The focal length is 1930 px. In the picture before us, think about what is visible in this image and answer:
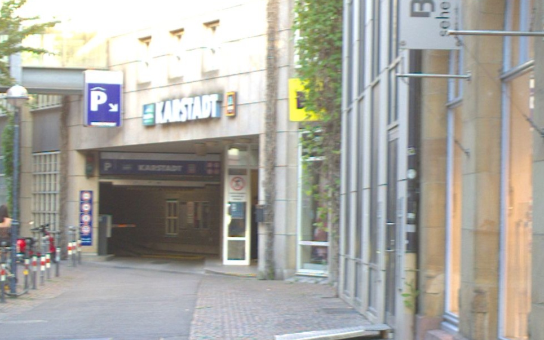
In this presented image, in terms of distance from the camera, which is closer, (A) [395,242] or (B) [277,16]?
(A) [395,242]

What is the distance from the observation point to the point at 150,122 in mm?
51893

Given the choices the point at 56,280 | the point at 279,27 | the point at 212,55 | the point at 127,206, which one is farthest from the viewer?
the point at 127,206

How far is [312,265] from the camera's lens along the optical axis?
42259 millimetres

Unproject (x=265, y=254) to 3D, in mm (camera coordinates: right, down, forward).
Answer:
(-174, 2117, 49038)

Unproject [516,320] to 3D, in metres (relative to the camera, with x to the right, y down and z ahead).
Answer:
(1.90, 1.17, 15.11)

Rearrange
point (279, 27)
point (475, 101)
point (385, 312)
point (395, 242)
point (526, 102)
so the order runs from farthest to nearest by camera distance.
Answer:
point (279, 27) > point (385, 312) > point (395, 242) > point (475, 101) > point (526, 102)

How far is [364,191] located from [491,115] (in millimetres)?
16350

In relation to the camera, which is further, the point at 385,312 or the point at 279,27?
the point at 279,27

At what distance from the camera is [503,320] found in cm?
1514

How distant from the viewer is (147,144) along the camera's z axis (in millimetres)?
52910

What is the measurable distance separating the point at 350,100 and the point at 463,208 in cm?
1456

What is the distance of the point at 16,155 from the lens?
216ft

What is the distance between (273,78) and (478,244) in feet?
92.6

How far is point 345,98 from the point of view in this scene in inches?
1318

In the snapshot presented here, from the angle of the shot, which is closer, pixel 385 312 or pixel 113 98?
pixel 385 312

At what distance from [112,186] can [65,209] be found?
4.07 metres

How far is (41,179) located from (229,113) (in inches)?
670

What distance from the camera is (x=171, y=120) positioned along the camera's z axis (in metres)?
50.1

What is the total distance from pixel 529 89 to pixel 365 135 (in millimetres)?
16688

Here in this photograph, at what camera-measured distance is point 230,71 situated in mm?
46441

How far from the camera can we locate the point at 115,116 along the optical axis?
5204cm

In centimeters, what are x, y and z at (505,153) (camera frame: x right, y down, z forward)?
(183, -12, 1518)
